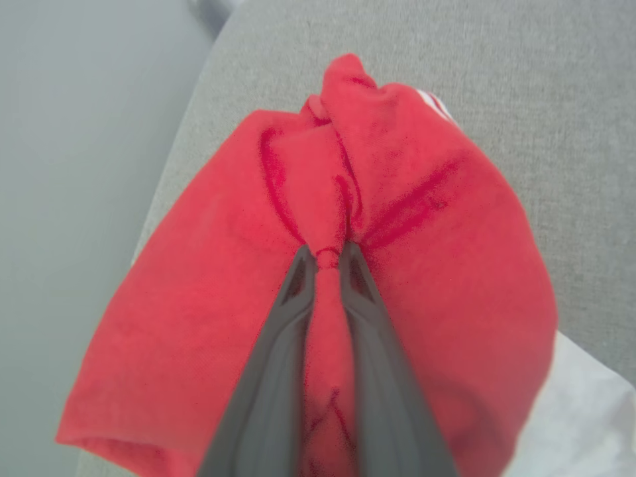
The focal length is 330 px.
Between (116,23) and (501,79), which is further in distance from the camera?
(116,23)

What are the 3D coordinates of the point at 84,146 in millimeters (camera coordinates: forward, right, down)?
(340, -237, -94)

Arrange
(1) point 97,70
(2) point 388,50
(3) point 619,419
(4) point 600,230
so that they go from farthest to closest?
1. (1) point 97,70
2. (2) point 388,50
3. (4) point 600,230
4. (3) point 619,419

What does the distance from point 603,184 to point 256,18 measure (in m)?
0.268

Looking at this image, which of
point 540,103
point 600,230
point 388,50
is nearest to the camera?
point 600,230

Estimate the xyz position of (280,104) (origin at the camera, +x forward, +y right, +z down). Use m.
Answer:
(0.213, -0.025, -0.088)

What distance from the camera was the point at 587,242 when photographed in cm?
13.7

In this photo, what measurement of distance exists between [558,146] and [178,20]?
459 millimetres

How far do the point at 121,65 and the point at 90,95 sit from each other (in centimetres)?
5.2

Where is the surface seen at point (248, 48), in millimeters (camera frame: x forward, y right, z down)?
(247, -53, -145)

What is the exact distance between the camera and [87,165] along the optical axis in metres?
0.347

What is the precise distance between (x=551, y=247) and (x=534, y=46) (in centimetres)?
12.0

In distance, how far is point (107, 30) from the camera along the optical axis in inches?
13.28

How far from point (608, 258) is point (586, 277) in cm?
1.4

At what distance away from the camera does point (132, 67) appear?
37.1cm

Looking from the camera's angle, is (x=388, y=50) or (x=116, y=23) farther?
(x=116, y=23)

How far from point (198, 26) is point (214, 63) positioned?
0.252 metres

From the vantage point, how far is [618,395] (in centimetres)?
11.8

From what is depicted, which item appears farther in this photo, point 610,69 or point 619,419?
point 610,69

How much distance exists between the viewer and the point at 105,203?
0.372 meters

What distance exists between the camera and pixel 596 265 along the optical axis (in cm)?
13.3

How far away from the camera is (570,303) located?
0.133 m

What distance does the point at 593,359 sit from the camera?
0.410ft
